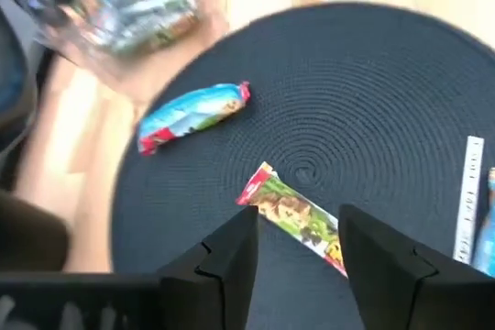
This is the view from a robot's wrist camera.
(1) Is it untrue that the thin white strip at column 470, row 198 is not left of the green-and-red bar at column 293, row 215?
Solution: no
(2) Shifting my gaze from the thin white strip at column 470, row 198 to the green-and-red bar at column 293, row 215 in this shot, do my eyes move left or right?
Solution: left
